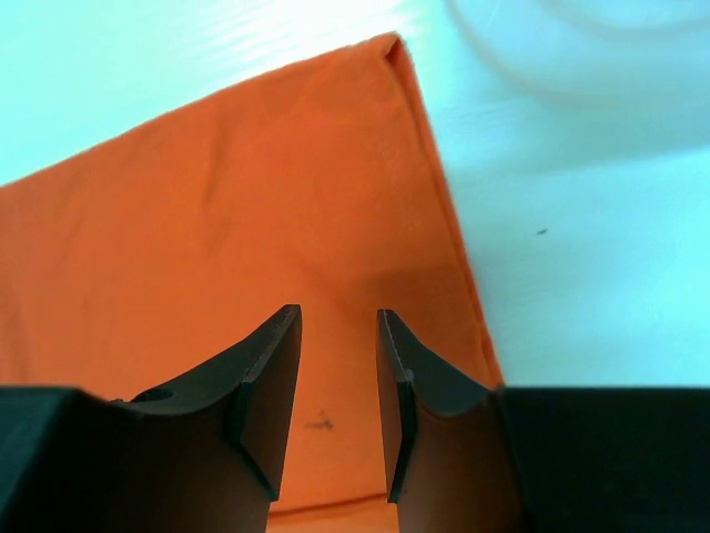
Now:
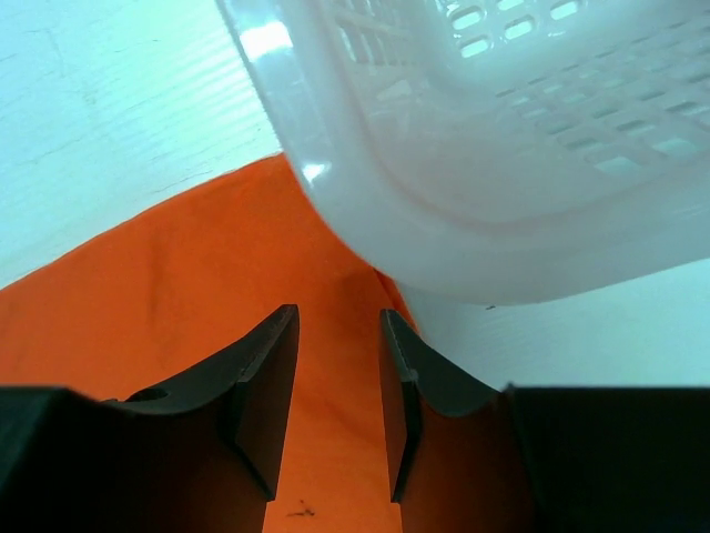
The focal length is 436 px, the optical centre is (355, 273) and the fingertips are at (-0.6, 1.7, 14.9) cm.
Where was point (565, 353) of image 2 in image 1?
[620, 286]
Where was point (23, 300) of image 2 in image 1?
[89, 170]
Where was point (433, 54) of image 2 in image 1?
out of view
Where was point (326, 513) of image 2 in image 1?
[343, 427]
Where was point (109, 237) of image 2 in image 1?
[178, 114]
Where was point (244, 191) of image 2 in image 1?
[317, 81]
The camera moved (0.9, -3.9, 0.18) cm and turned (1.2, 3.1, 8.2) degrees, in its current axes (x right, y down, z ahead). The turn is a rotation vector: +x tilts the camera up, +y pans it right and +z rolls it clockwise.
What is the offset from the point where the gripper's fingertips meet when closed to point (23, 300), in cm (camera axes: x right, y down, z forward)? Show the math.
Same point in image 1: (89, 170)
Lens distortion: small
Without the rotation = (89, 170) rotated by (-1.2, -3.1, -8.2) degrees = (45, 218)
Disparity in y = 218 − 300 = -82 px
Pixels from centre = 218 − 273 = -55 px
Depth = (focal length × move down − pixels from centre × move ahead) / disparity = (436 × (-3.9) − (-55) × 0.18) / (-82) = (-1700.4 − (-9.9)) / (-82) = -1690.5 / (-82) = 20.6 cm
Right of the camera ≈ -15.9 cm
Down from the camera ≈ 1.3 cm
From the fingertips = (right, down, depth) − fingertips = (-15.9, 1.3, 20.6) − (-0.6, 1.7, 14.9) = (-15.3, -0.4, 5.7) cm
Would closing now pinch that exact spot? no
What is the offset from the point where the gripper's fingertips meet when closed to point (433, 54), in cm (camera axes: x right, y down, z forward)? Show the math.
Same point in image 1: out of view, so can't triangulate
Estimated depth ≈ 15.6 cm
Right of the camera = (x − centre x) × depth / focal length = (433 − 355) × 15.6 / 436 = 2.8 cm
Down from the camera = (y − centre y) × depth / focal length = (54 − 273) × 15.6 / 436 = -7.8 cm
From the fingertips = (right, down, depth) − fingertips = (2.8, -7.8, 15.6) − (-0.6, 1.7, 14.9) = (3.4, -9.5, 0.7) cm
Would closing now pinch that exact spot? no
